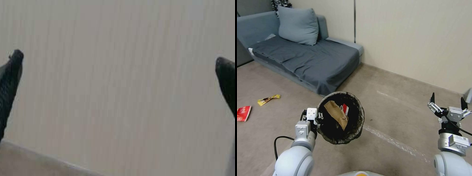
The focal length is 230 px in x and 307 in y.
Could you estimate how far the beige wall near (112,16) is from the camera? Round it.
86 cm

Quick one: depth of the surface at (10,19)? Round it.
88 cm

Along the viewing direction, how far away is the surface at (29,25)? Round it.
88 cm

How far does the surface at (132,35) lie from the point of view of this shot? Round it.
87 cm

